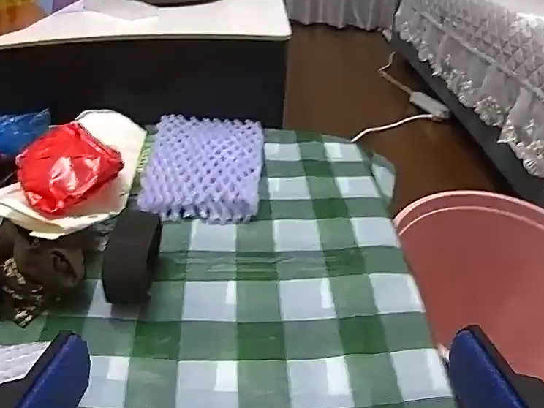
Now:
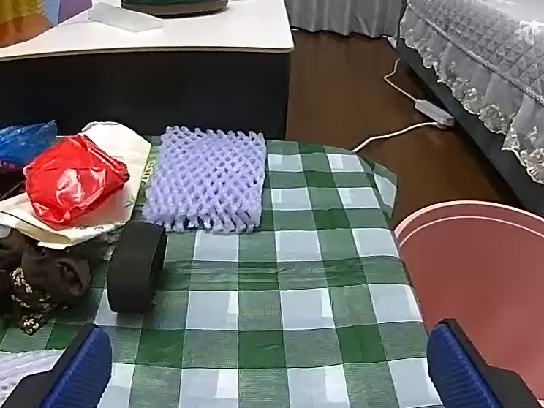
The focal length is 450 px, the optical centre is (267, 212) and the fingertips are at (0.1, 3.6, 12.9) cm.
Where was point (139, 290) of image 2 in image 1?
[134, 280]
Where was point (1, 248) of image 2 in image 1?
out of view
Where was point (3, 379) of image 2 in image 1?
out of view
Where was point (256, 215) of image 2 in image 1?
[253, 204]
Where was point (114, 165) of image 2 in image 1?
[108, 153]
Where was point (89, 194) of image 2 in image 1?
[83, 183]
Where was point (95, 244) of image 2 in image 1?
[89, 234]
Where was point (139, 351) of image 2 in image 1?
[134, 343]
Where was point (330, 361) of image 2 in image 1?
[332, 352]
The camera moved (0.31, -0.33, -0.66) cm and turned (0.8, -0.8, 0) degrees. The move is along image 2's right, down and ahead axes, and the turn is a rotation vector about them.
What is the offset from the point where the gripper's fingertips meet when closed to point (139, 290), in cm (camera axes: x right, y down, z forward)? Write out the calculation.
Match in image 1: (134, 280)
Lens distortion: small
With the camera's turn undone = (134, 280) rotated by (-0.8, 0.8, 0) degrees = (141, 286)
Disparity in y = 286 - 290 = -4 px, too small to triangulate
Depth by eye ≈ 24.1 cm
Right of the camera ≈ -7.2 cm
Down from the camera ≈ 4.3 cm
Offset = (right, down, depth) - fingertips = (-7.2, 4.3, 24.1) - (0.1, 3.6, 12.9) = (-7.3, 0.7, 11.2) cm
Between the fingers? no
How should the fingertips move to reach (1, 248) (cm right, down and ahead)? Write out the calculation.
Match in image 1: out of view, so can't triangulate
Depth by eye ≈ 24.5 cm
Right of the camera ≈ -16.6 cm
Down from the camera ≈ 2.3 cm
Offset = (right, down, depth) - fingertips = (-16.6, 2.3, 24.5) - (0.1, 3.6, 12.9) = (-16.7, -1.3, 11.6) cm
Between the fingers? no
